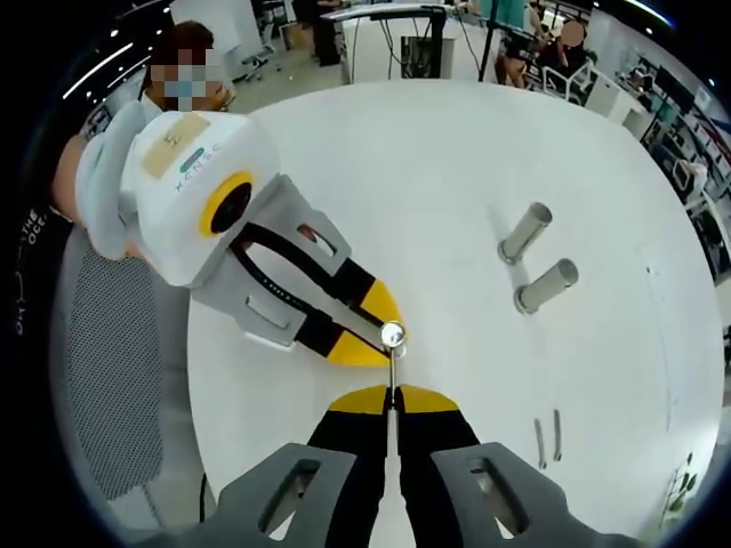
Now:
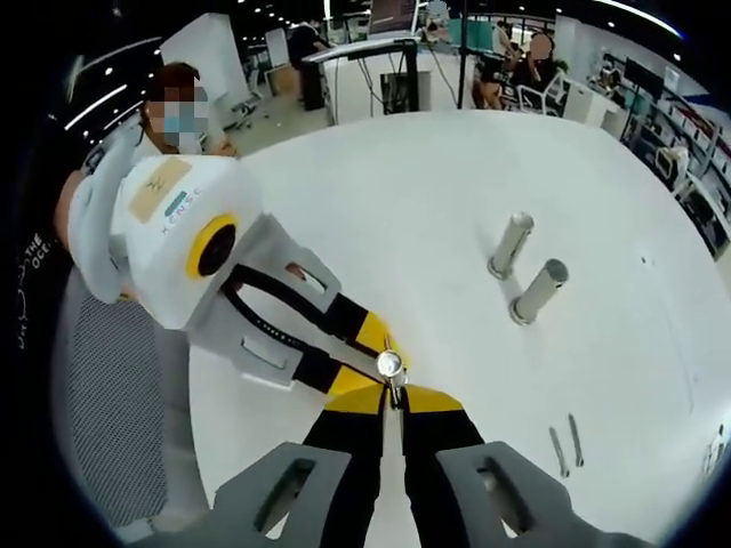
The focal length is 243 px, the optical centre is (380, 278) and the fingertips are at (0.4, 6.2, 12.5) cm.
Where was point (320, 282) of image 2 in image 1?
[330, 245]
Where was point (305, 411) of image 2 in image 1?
[304, 373]
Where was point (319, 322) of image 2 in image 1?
[325, 285]
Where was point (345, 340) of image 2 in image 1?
[349, 305]
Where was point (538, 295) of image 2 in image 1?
[544, 289]
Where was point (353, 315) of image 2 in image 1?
[360, 281]
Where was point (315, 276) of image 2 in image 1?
[326, 239]
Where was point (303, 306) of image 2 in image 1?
[311, 268]
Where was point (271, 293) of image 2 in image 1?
[280, 253]
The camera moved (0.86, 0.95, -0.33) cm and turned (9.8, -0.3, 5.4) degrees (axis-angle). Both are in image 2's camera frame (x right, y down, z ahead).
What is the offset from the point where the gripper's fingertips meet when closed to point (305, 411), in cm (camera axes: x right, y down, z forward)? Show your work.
In image 1: (304, 373)
Lens distortion: too large to triangulate
Depth by eye ≈ 15.8 cm
Right of the camera ≈ -5.7 cm
Down from the camera ≈ 10.1 cm
Offset = (right, down, depth) - fingertips = (-5.7, 10.1, 15.8) - (0.4, 6.2, 12.5) = (-6.1, 3.9, 3.3) cm
Between the fingers? no
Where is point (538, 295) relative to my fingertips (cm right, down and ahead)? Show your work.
In image 1: (544, 289)
Lens distortion: too large to triangulate
Depth by eye ≈ 14.6 cm
Right of the camera ≈ 11.2 cm
Down from the camera ≈ 1.2 cm
Offset = (right, down, depth) - fingertips = (11.2, 1.2, 14.6) - (0.4, 6.2, 12.5) = (10.8, -5.0, 2.1) cm
Between the fingers? no
